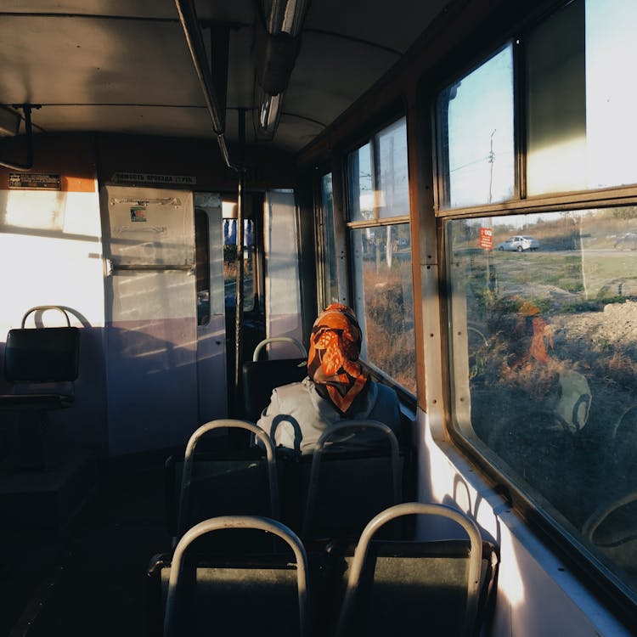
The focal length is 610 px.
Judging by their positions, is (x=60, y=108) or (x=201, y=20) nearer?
(x=201, y=20)

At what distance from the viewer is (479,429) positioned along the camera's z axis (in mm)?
2453

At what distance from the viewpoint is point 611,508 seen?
5.02 ft

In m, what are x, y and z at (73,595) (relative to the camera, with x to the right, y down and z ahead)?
(-1.30, 1.47, 3.21)

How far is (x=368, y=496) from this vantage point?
2.37m

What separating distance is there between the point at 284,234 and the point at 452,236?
3.14 m

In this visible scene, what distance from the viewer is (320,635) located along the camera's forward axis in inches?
61.4

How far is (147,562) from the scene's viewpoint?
3531 mm

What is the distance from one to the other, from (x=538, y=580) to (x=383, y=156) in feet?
7.89

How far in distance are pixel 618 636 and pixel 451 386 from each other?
139cm

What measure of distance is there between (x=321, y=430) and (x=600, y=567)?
1.36m

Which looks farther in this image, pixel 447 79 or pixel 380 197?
pixel 380 197

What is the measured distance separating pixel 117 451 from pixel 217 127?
308 centimetres

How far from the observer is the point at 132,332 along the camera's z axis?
512 centimetres

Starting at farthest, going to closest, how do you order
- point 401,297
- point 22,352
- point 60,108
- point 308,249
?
point 308,249 → point 22,352 → point 60,108 → point 401,297

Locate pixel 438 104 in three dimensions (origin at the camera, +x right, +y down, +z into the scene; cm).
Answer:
(51, -90, 255)

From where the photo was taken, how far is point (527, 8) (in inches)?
70.1

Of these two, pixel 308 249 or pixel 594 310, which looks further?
pixel 308 249

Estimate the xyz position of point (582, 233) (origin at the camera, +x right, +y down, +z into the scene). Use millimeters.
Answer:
(678, -220, 1563)

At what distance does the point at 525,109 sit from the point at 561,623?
1.44 metres

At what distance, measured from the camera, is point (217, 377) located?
18.0ft

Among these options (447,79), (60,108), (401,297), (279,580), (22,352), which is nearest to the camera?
(279,580)

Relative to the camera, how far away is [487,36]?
6.66 ft
